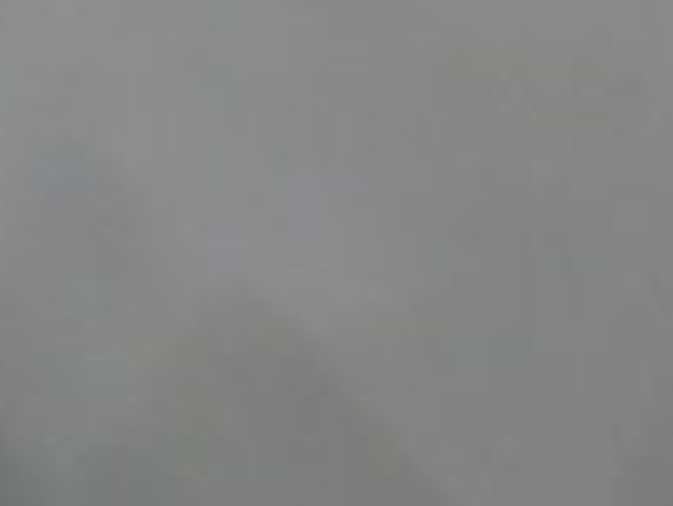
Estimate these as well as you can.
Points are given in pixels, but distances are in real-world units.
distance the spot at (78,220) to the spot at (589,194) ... 5.6cm
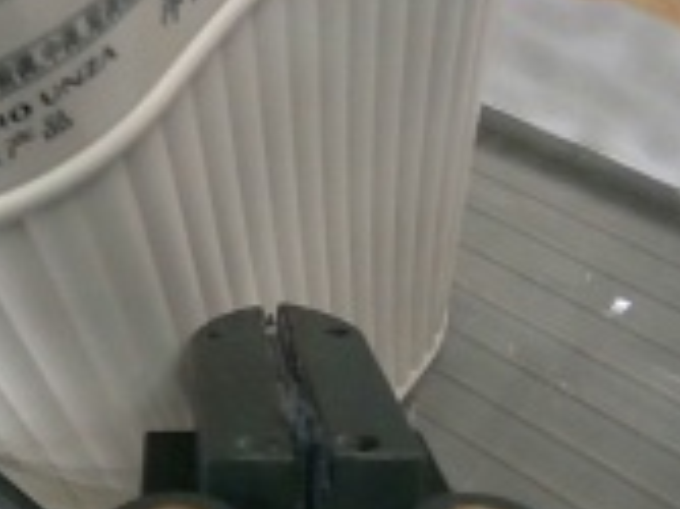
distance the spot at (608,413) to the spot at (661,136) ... 6.4cm
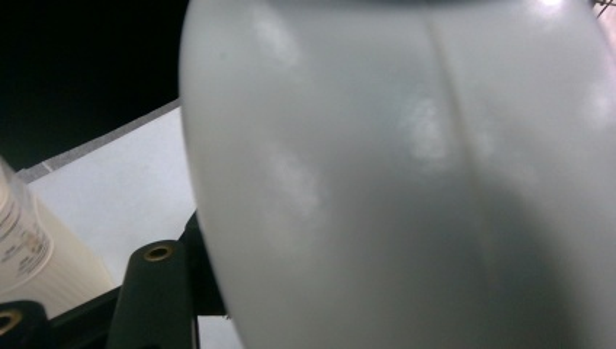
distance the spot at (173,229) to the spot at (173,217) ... 1.7cm
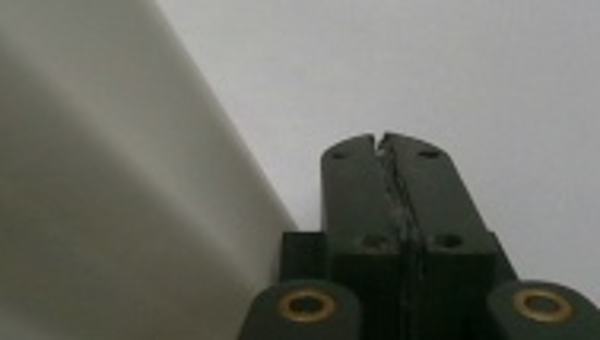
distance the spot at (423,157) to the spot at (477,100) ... 3.3cm
